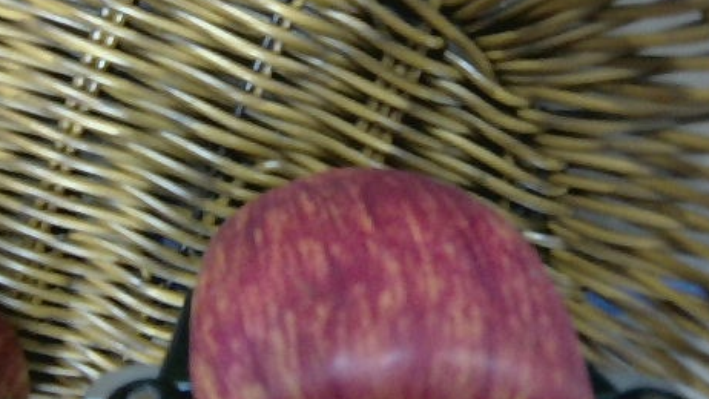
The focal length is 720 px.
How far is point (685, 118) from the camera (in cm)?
13.9
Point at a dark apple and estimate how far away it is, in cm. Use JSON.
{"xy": [381, 323], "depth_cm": 10.9}
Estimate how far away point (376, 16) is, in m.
0.160
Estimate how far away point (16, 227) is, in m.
0.183
